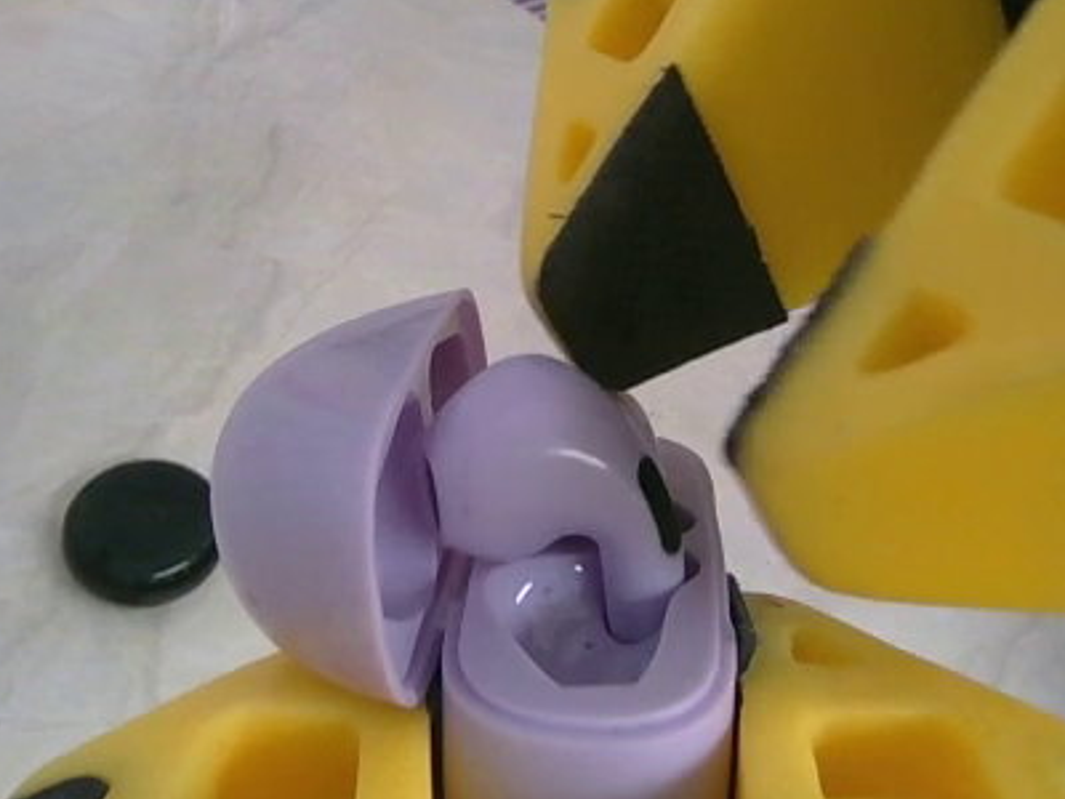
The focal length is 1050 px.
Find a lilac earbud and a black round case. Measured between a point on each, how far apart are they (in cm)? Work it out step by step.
Lilac earbud: at (531, 456), depth ~ 7.2 cm
Black round case: at (142, 531), depth ~ 32.6 cm
Gap in the image plane ~ 15.1 cm
Depth gap = 32.6 - 7.2 = 25.4 cm
Straight-line distance = sqrt(gap in the image plane**2 + depth gap**2) = sqrt(15.1**2 + 25.4**2) = 29.5 cm
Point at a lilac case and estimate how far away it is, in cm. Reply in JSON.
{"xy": [547, 760], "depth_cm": 6.2}
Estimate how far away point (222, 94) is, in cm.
52.4
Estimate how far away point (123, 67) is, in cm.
51.0
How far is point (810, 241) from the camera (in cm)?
9.7
